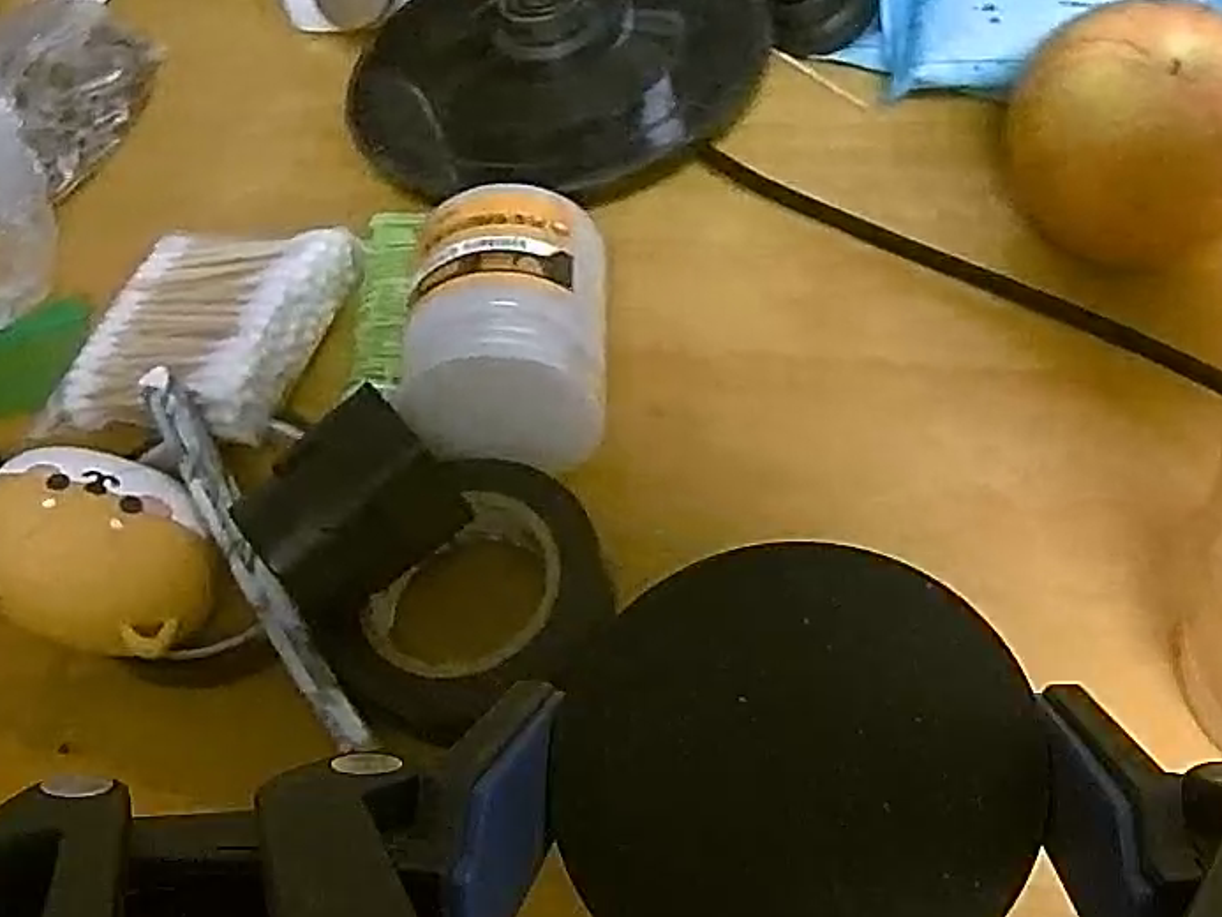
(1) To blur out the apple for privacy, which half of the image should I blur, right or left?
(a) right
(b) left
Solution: (a) right
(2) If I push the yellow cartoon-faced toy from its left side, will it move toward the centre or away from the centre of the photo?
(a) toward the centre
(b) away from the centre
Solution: (a) toward the centre
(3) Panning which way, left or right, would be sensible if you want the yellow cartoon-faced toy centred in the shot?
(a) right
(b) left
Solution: (b) left
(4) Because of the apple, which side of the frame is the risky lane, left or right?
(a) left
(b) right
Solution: (b) right
